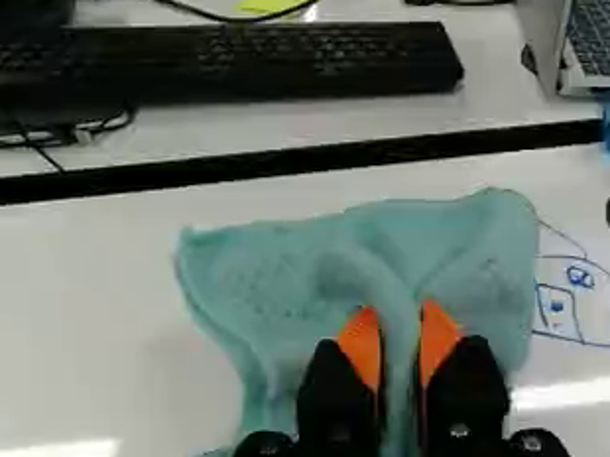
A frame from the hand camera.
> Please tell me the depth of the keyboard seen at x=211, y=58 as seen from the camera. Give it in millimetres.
445 mm
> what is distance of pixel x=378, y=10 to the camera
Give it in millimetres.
541 mm
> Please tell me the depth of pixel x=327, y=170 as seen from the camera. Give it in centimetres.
38.4 cm
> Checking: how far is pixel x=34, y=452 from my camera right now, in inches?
10.0 in
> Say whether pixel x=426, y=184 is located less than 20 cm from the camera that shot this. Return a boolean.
false
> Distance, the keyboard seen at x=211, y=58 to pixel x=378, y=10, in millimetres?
215 mm
